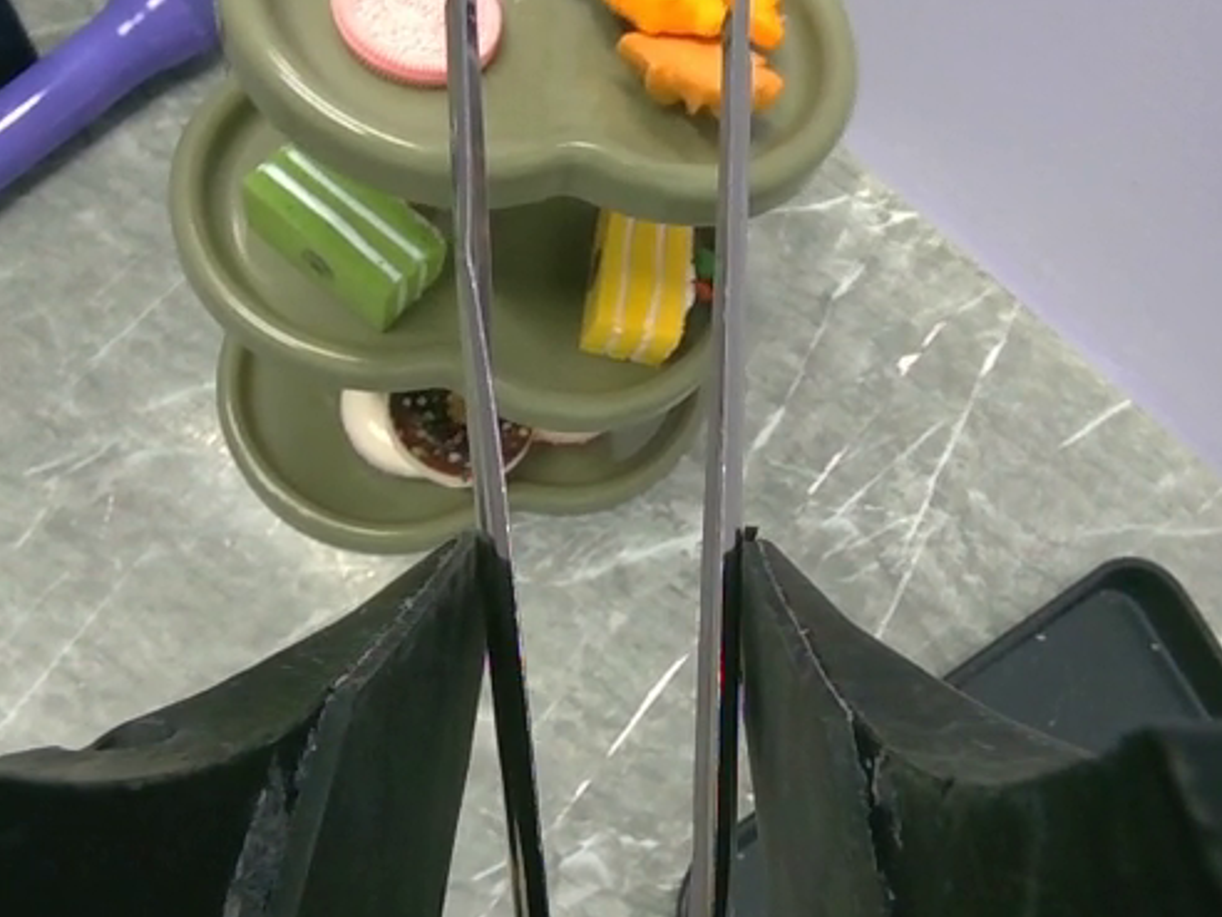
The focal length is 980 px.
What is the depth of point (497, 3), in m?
0.273
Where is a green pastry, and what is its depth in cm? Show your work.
Location: (363, 242)
Edges: (260, 164), (423, 290)
Size in the image = sqrt((423 - 260)**2 + (290 - 164)**2) = 206 px
Real size ~ 6.9 cm
Distance from the camera = focal length * real size / size in the image = 980 * 6.9 / 206 = 32.8 cm
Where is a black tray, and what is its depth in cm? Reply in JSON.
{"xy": [1118, 654], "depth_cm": 55.4}
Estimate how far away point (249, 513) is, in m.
0.464
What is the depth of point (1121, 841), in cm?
3.4
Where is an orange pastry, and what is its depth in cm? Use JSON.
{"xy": [679, 68], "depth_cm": 26.8}
